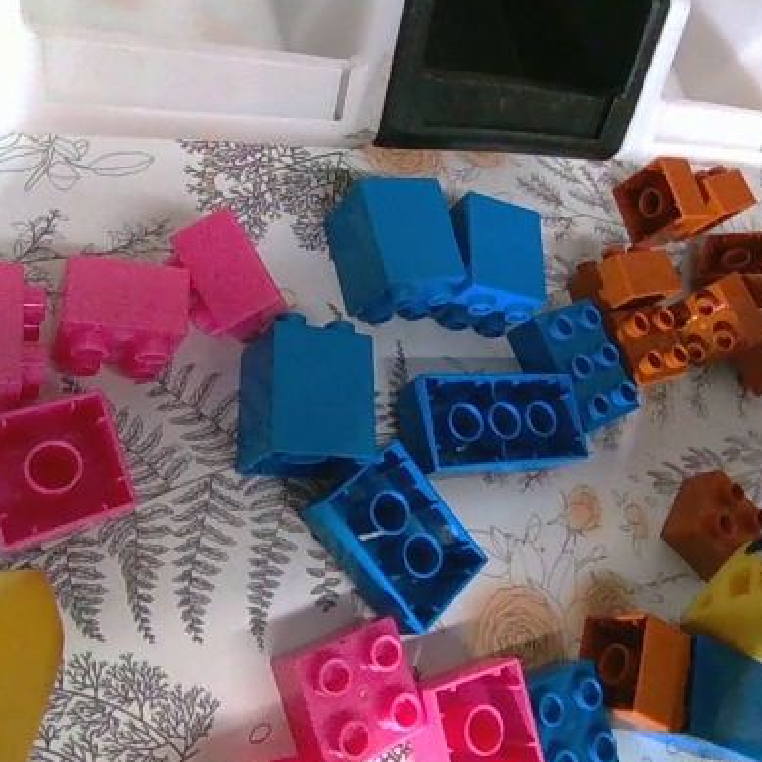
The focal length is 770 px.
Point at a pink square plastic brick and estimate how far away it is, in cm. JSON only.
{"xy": [55, 478], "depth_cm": 18.7}
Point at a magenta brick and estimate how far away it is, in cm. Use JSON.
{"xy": [347, 688], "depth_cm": 20.0}
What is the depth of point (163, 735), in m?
0.195
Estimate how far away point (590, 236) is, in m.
0.348
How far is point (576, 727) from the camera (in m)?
0.233
